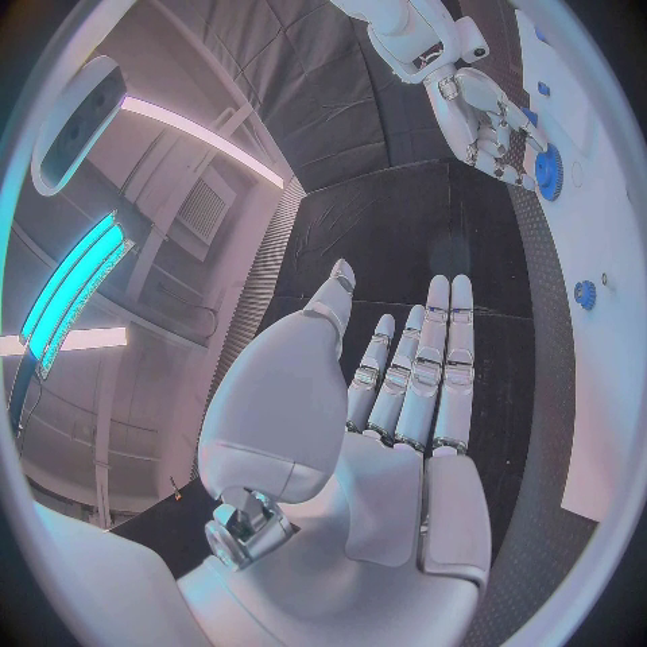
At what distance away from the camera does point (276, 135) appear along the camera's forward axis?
0.992 m

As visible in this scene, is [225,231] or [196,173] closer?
[196,173]

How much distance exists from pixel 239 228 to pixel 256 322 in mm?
1161

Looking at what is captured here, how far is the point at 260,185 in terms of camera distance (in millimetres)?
2086

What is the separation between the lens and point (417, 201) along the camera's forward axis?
0.810 metres

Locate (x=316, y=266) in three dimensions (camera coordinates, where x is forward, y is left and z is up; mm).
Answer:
(1107, 60, 296)

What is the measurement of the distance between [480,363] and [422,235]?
52.0 cm

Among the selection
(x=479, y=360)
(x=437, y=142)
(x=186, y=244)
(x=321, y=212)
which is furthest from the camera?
(x=186, y=244)

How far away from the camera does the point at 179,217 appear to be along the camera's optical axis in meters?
1.471

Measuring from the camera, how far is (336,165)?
1.118 metres

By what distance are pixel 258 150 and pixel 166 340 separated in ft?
7.526

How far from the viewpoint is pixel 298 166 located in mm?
1208

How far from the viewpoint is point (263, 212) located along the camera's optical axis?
206.5cm

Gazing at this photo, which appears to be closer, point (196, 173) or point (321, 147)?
point (321, 147)

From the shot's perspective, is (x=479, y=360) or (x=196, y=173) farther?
(x=196, y=173)

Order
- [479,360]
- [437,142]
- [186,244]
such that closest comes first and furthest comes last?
[479,360]
[437,142]
[186,244]

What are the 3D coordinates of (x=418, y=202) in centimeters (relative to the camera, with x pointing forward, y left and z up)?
(80.4, -48.7, 51.8)

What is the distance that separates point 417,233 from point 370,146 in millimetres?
601

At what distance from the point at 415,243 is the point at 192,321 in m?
2.086

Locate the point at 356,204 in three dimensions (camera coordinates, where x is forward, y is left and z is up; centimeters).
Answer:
(106.7, -19.8, 62.7)

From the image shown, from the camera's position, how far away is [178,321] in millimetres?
1583

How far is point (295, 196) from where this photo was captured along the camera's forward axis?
1.727 meters

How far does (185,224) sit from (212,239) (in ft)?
1.166
